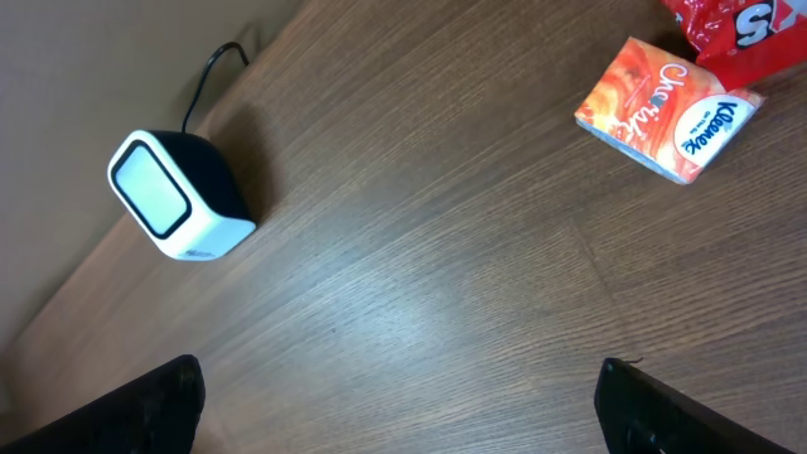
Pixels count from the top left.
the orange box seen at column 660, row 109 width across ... 71 millimetres
